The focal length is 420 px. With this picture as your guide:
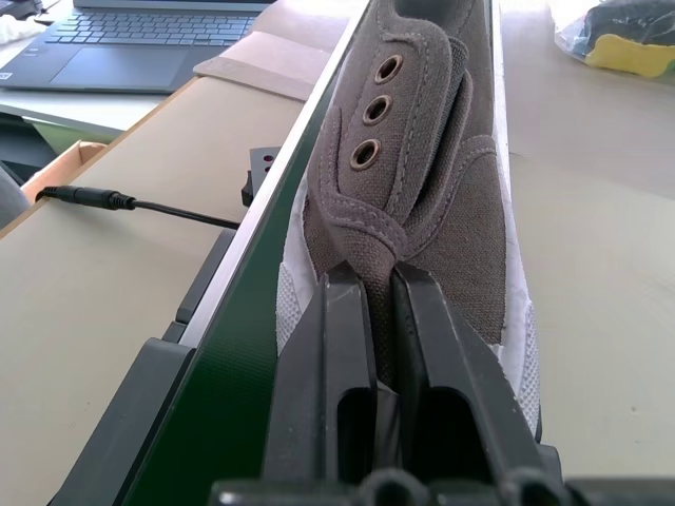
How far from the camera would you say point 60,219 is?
0.235 metres

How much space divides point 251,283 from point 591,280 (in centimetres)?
18.9

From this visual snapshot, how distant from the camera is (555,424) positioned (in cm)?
17.2

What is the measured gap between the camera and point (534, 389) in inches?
3.84

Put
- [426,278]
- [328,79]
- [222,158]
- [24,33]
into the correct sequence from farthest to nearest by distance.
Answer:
[24,33]
[222,158]
[328,79]
[426,278]

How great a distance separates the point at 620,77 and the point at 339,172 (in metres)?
0.410

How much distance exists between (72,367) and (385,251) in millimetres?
159

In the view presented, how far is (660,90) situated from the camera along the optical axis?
0.375 meters

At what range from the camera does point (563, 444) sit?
0.167 m

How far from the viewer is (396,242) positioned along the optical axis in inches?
3.91

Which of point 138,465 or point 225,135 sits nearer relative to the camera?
point 138,465

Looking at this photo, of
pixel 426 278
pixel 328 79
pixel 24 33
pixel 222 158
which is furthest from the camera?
pixel 24 33

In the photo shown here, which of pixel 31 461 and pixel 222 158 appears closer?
pixel 31 461

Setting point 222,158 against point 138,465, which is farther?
point 222,158

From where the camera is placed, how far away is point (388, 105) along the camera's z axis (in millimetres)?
110

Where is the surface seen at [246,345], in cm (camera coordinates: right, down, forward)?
(-2.5, 2.5, 11.7)

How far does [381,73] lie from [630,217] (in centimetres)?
22.2

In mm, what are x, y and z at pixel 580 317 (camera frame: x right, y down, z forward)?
(122, 32, 207)

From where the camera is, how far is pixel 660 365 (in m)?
0.193

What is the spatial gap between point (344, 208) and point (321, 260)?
16 millimetres

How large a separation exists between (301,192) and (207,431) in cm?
7.9

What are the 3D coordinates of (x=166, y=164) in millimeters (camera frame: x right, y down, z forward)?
(-108, -57, 261)

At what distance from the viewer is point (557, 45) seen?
395mm
